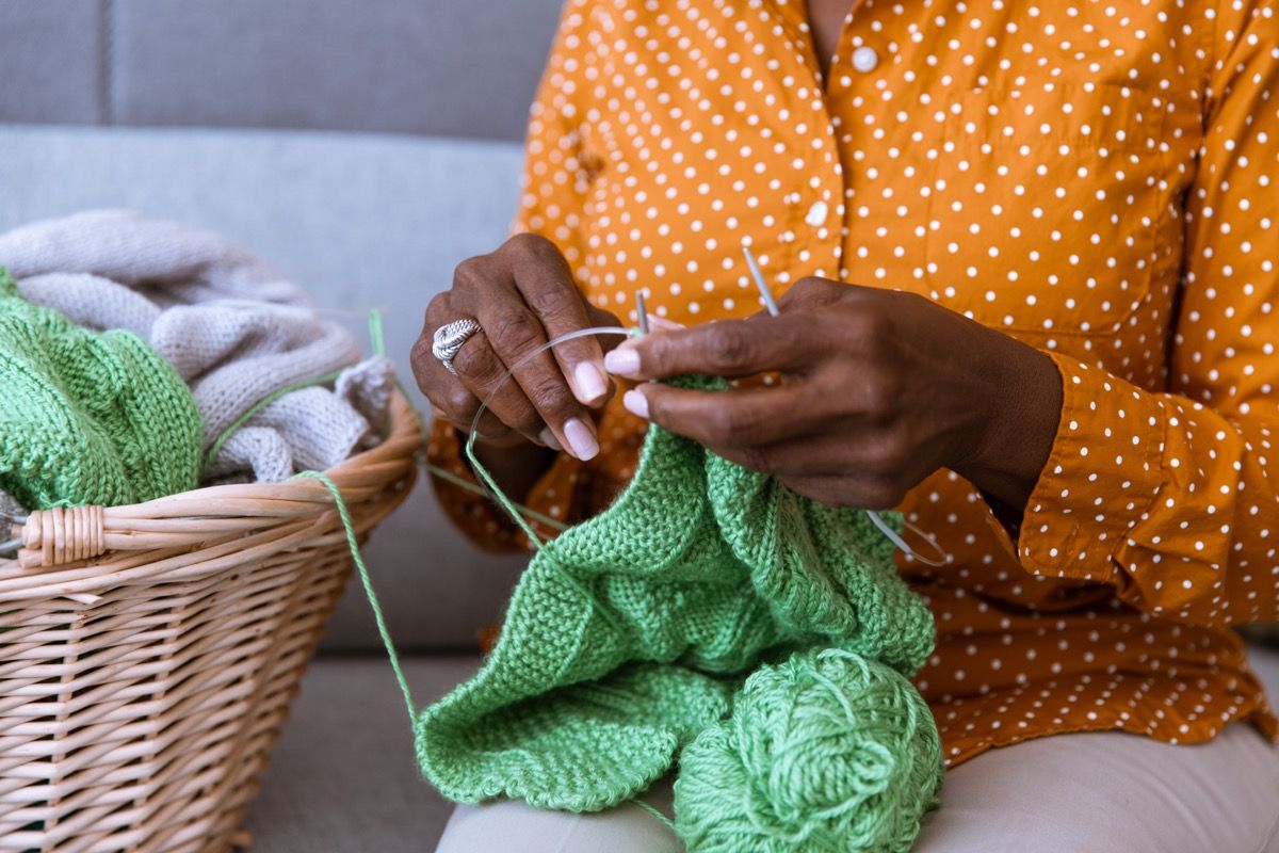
Measure the knitting needle at 870,513 for me, longest side.
(A) 387 millimetres
(B) 234 millimetres
(C) 643 millimetres
(D) 141 millimetres
(D) 141 millimetres
How far is it from the knitting needle at 870,513 over to the buttoned cuff at 1088,479?
(A) 50 millimetres
(B) 85 millimetres
(C) 145 millimetres
(D) 246 millimetres
(B) 85 millimetres
